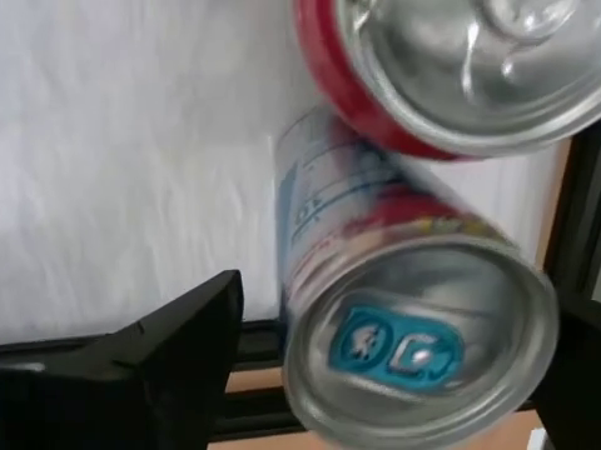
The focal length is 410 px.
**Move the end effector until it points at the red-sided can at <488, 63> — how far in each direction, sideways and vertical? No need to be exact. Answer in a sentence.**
Jog 2 centimeters to the right and 6 centimeters up.

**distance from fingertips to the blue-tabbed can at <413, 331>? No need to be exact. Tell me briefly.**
3 centimeters.

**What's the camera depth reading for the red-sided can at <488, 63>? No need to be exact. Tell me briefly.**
Close to 6 centimeters.

